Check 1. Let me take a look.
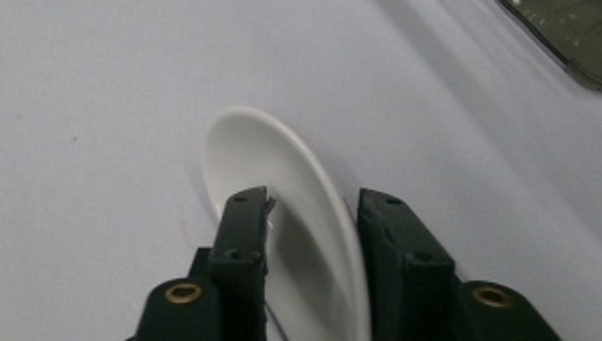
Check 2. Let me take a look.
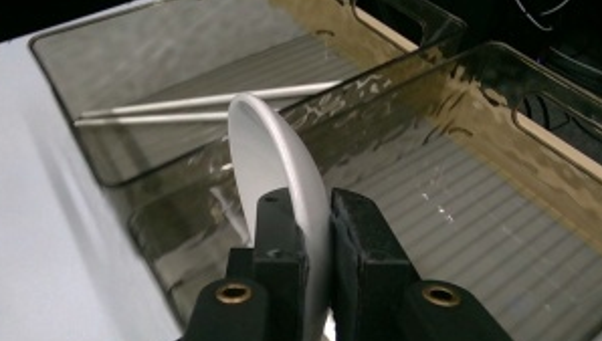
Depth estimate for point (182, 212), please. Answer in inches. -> ~9.8 in.
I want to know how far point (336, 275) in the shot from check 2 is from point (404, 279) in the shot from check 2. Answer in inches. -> ~0.7 in.
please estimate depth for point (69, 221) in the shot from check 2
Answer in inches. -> ~11.1 in.
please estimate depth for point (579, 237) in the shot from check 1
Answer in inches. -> ~4.4 in.
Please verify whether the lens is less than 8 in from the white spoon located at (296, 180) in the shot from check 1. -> Yep.
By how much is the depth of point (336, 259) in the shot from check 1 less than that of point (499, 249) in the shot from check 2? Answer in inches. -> 7.5 in.
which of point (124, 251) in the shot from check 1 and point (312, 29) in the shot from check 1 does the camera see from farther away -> Point (312, 29) in the shot from check 1.
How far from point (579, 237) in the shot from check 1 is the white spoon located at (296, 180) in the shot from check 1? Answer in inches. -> ~2.9 in.
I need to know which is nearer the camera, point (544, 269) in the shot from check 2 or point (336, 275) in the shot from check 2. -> Point (336, 275) in the shot from check 2.
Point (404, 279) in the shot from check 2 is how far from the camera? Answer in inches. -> ~2.8 in.
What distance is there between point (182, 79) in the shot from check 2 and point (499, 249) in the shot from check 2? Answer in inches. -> ~10.9 in.
